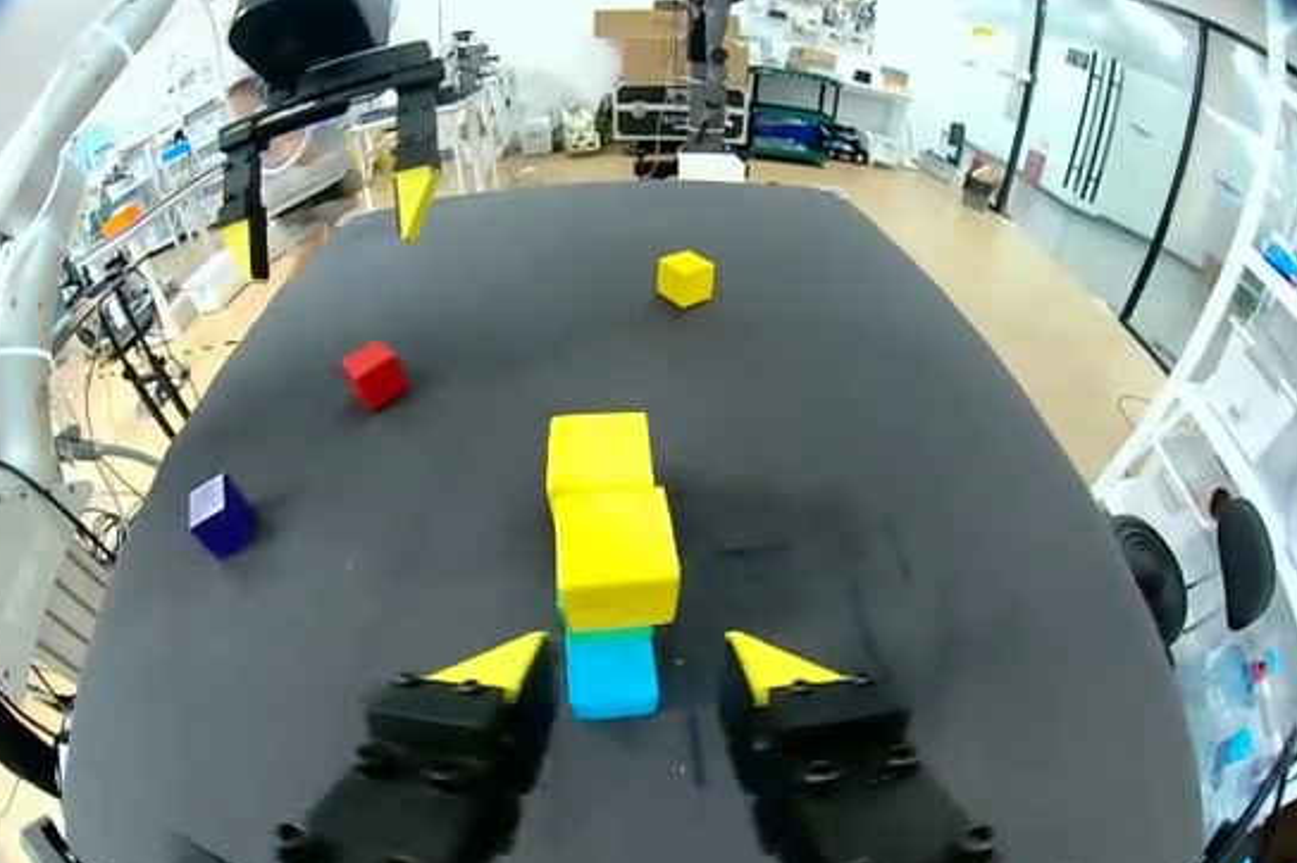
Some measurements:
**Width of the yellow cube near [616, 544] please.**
about 0.030 m

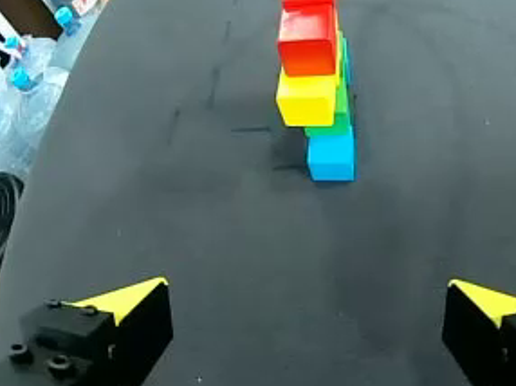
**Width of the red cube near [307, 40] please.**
about 0.031 m

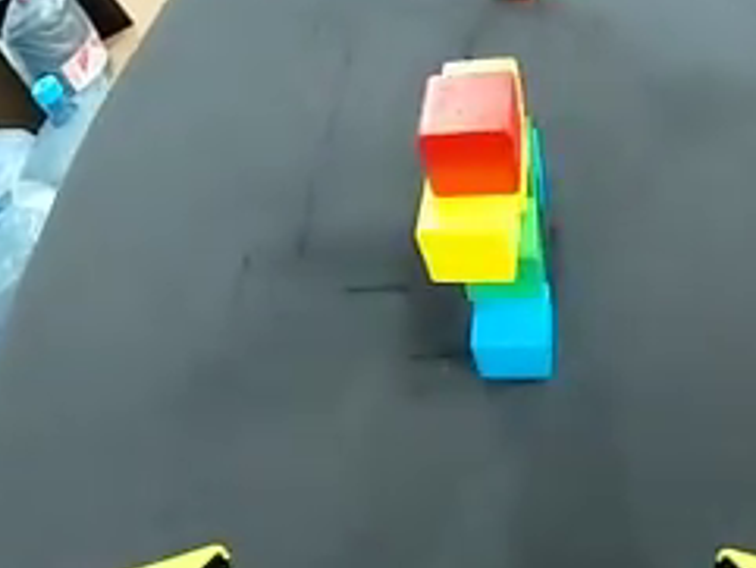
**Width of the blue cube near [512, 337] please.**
about 0.032 m

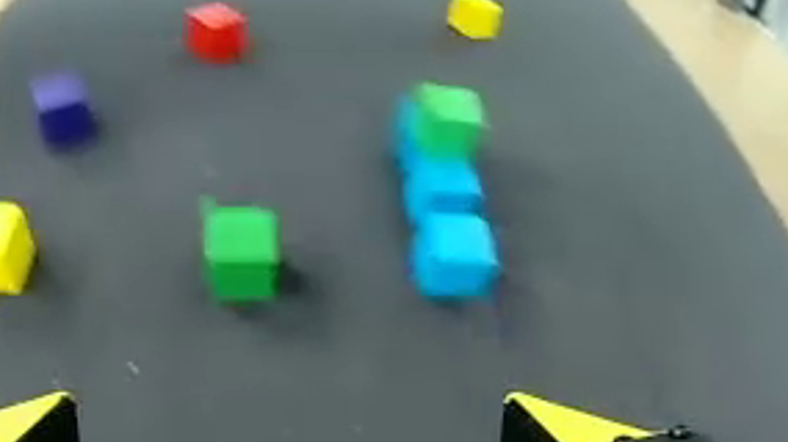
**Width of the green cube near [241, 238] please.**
about 0.031 m

